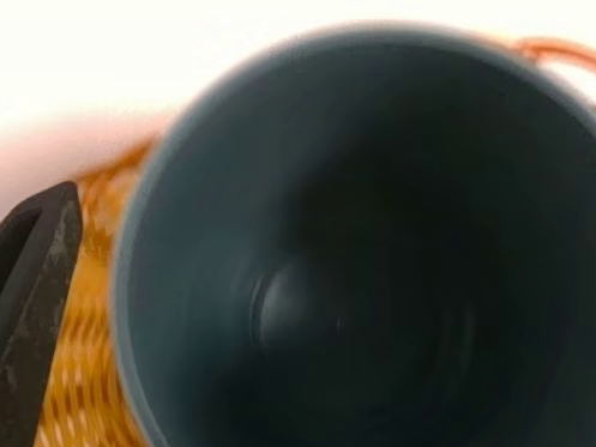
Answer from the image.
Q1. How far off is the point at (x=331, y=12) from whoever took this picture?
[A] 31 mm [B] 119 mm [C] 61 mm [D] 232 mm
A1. D

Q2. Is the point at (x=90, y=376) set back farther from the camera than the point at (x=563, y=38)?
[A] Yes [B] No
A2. B

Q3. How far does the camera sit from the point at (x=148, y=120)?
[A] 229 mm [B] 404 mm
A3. A

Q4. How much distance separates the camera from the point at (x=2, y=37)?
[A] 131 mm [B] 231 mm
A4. B

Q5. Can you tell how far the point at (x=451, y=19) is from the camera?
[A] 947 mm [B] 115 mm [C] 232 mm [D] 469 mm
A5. C

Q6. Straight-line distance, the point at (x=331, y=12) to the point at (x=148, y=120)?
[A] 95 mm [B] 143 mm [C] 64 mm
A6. C

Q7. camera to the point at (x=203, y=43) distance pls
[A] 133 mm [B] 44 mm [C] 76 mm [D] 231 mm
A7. D

